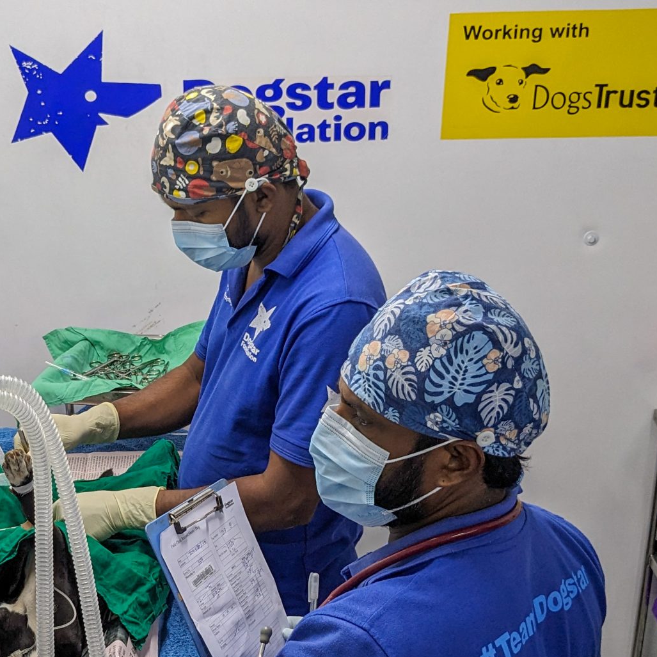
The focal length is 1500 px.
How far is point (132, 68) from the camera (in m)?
3.27
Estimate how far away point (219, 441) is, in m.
2.54
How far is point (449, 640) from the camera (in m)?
1.65
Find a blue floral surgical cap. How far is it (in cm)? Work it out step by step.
Pixel: (452, 364)
Edge pixels: (369, 324), (547, 415)
Span in pixels = sqrt((547 - 369)^2 + (415 - 324)^2) = 200 px
True span: about 22.7 cm
Distance = focal length * true span / span in pixels = 1500 * 22.7 / 200 = 170.2 cm
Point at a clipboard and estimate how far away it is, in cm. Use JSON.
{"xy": [220, 582], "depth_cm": 220.6}
